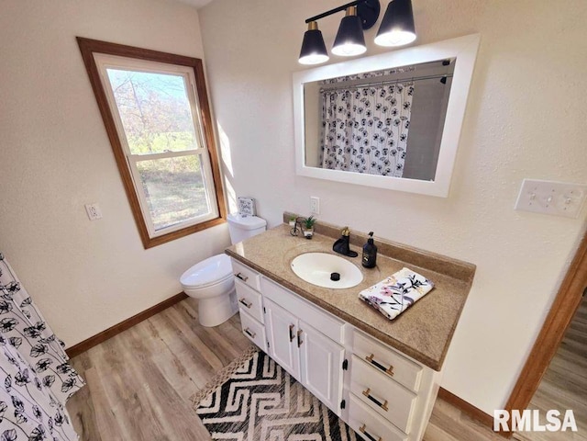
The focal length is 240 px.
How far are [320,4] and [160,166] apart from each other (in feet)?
5.06

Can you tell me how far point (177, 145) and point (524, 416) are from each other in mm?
2743

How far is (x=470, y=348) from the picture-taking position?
4.01ft

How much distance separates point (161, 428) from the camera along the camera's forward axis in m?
1.32

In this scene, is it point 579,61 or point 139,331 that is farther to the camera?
point 139,331

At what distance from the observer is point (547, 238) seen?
90cm

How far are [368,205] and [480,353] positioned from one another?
91cm

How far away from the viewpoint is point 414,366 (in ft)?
2.69

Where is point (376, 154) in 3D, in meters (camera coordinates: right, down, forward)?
(0.42, -0.33, 1.22)

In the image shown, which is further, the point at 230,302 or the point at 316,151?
the point at 230,302

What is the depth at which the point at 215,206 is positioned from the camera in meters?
2.35

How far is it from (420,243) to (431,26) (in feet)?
3.00

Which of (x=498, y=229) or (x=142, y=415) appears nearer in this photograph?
(x=498, y=229)

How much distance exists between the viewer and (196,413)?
1.38 m

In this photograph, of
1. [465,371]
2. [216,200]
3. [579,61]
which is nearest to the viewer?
[579,61]

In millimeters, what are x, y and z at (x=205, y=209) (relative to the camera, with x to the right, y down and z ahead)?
(-841, -101, 2330)

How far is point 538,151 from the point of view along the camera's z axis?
0.85 meters

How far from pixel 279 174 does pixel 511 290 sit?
4.58 ft

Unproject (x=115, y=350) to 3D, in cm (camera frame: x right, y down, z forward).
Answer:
(-132, 96, 180)

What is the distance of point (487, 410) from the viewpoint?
49.9 inches

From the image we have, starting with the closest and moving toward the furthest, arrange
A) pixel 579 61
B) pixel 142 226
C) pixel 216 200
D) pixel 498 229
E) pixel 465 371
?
pixel 579 61, pixel 498 229, pixel 465 371, pixel 142 226, pixel 216 200

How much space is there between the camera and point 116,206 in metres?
1.75

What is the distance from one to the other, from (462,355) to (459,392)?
27cm
